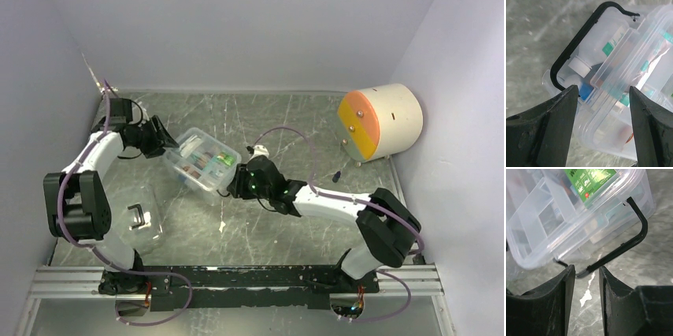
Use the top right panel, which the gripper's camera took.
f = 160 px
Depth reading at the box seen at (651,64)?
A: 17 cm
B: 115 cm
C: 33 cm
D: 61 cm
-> A
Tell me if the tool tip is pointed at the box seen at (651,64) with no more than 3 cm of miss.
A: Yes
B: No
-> B
